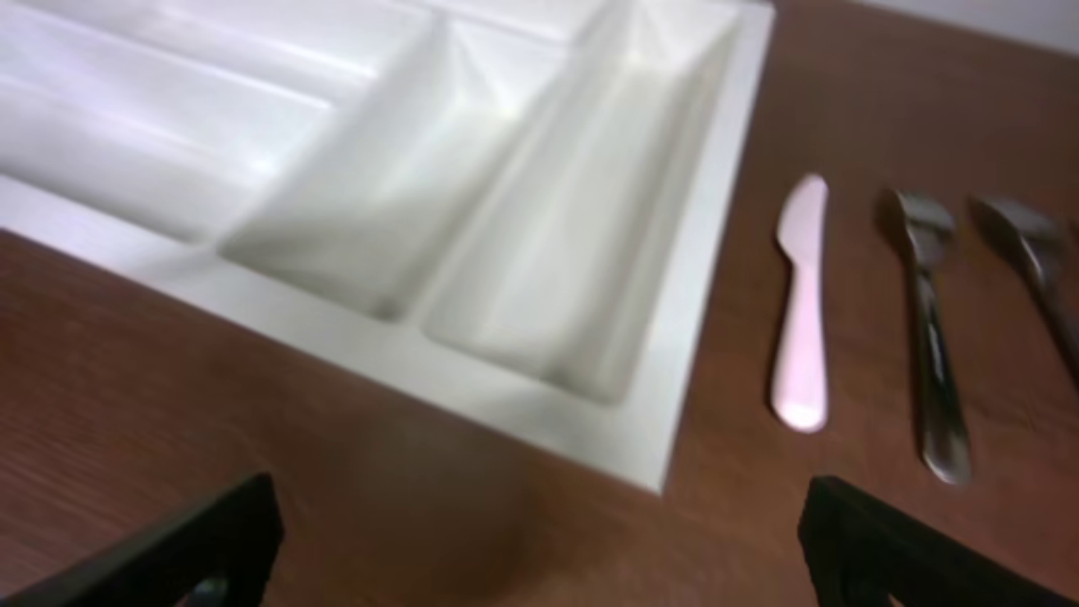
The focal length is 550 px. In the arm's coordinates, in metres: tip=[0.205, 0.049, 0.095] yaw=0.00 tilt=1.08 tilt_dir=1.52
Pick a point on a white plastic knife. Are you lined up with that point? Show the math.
White plastic knife: at (799, 380)
Where the gripper would land if lowered straight down: (500, 601)
Gap right in the picture ≈ 0.125 m
Gap up in the picture ≈ 0.087 m
Picture right, in the arm's axes = (cos(yaw), sin(yaw)) = (cos(0.00), sin(0.00)) = (1.000, 0.000)
Picture up, in the arm's axes = (-sin(yaw), cos(yaw)) = (0.000, 1.000)
Move = gap right × picture right + gap up × picture up = 0.125 × (1.000, 0.000) + 0.087 × (0.000, 1.000) = (0.125, 0.087) m
Target = tip + move = (0.205, 0.049) + (0.125, 0.087) = (0.330, 0.136) m
Distance to move = √(0.125² + 0.087²) = 0.152 m
Lined up (within 0.02 m)? 0.152 ≥ 0.02, so no
